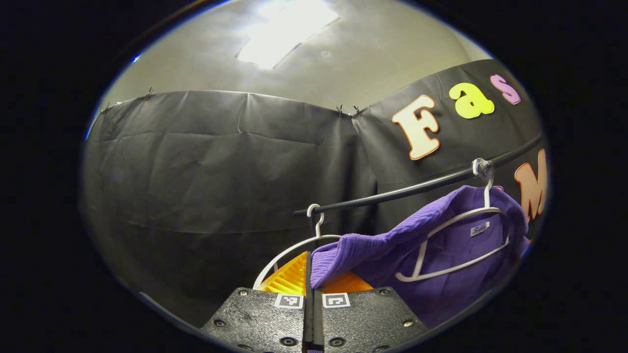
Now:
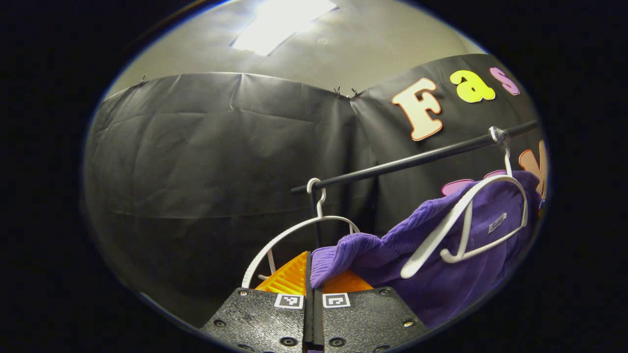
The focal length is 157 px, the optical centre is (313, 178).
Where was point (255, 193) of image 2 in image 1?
[262, 213]
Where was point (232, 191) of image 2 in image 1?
[242, 211]
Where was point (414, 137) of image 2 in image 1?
[412, 156]
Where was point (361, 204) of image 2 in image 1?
[360, 221]
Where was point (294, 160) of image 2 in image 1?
[297, 182]
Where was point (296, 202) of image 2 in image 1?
[299, 221]
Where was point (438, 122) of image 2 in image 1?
[436, 141]
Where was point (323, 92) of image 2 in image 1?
[326, 111]
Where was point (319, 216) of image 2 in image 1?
[317, 236]
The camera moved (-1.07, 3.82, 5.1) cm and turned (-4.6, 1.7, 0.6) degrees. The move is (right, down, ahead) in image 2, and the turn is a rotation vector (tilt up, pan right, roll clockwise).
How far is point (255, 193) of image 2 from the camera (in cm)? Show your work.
Match in image 1: (262, 213)
Lens distortion: small
Corrected for the turn = (262, 213) rotated by (4.6, -1.7, -0.6) degrees = (258, 201)
Shift in y = 201 − 193 = 8 px, too small to triangulate
Depth by eye ≈ 39.3 cm
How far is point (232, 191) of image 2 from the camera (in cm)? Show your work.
Match in image 1: (242, 211)
Lens distortion: too large to triangulate
Depth by eye ≈ 36.1 cm
